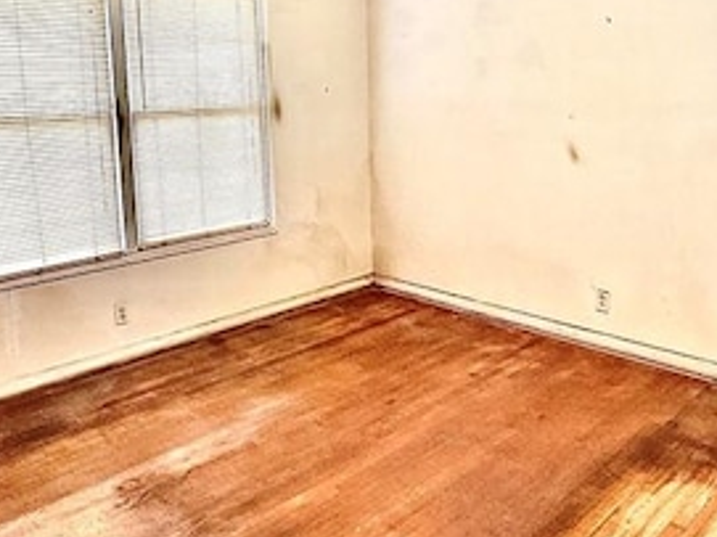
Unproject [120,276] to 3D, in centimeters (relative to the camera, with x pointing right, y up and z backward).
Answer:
(-128, 1, -400)

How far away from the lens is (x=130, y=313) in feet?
13.4

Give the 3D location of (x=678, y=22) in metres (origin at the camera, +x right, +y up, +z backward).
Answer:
(1.64, 1.26, -2.99)

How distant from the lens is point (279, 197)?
4.53 m

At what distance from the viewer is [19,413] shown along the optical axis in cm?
357

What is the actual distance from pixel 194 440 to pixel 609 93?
2.67 meters

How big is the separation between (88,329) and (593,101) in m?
3.05

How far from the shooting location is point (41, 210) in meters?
3.64

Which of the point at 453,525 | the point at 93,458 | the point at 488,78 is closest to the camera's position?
the point at 453,525

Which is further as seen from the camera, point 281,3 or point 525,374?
point 281,3

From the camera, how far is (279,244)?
15.2 feet

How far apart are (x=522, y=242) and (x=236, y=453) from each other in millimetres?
2053

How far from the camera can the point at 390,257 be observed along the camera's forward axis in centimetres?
505

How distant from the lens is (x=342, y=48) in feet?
15.1

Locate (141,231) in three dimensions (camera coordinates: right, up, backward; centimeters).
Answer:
(-119, 26, -400)

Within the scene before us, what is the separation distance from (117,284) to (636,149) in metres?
2.97

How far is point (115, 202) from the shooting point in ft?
12.7

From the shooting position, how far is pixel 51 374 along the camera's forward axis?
3868 mm

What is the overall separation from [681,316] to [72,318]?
324 centimetres

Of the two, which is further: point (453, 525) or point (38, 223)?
point (38, 223)

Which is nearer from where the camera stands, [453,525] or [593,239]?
[453,525]

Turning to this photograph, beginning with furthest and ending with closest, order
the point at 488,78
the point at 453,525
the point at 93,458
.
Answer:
the point at 488,78
the point at 93,458
the point at 453,525

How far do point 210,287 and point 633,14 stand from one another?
9.84 ft
